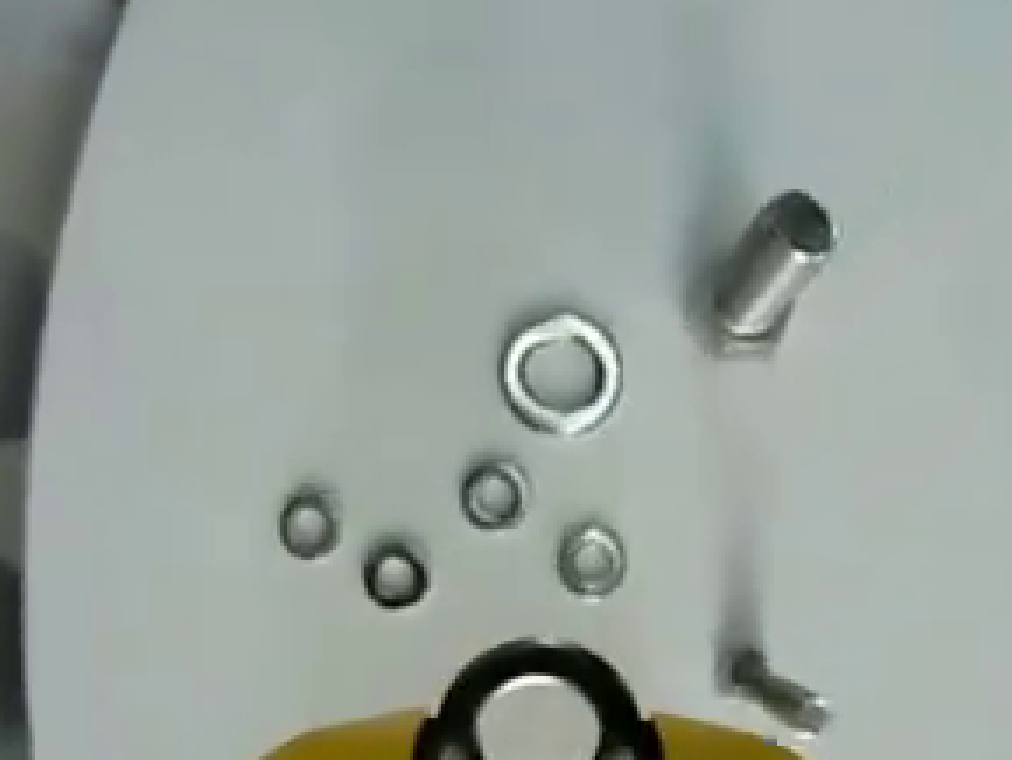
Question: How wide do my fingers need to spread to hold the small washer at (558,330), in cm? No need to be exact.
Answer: 4

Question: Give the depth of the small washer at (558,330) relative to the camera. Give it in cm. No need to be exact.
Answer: 22

